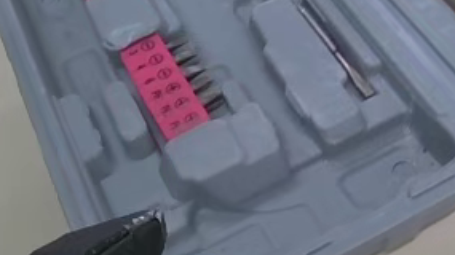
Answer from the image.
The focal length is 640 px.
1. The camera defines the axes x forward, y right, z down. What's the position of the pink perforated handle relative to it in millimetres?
(209, -46, -20)
